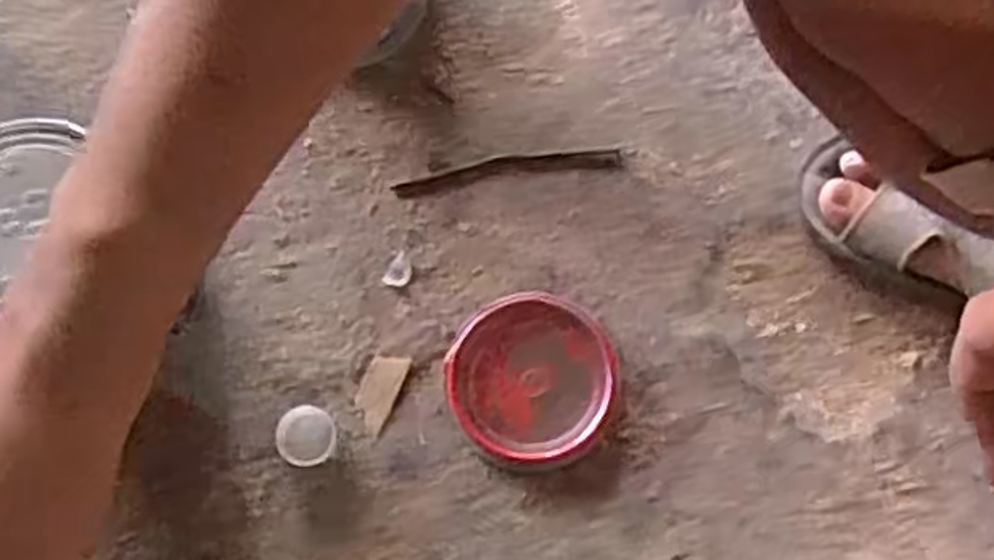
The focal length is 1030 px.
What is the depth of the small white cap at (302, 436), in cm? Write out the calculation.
Endpoints: (274, 436), (337, 435)
Real size ≈ 3.7 cm
Size in pixels = √((337 - 274)² + (436 - 435)²) = 63 px
Depth = focal length × real size / size in pixels = 1030 × 3.7 / 63 = 60.5 cm
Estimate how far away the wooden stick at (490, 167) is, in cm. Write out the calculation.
Endpoints: (390, 186), (622, 152)
Real size ≈ 14.8 cm
Size in pixels = √((622 - 390)² + (186 - 152)²) = 234 px
Depth = focal length × real size / size in pixels = 1030 × 14.8 / 234 = 65.1 cm
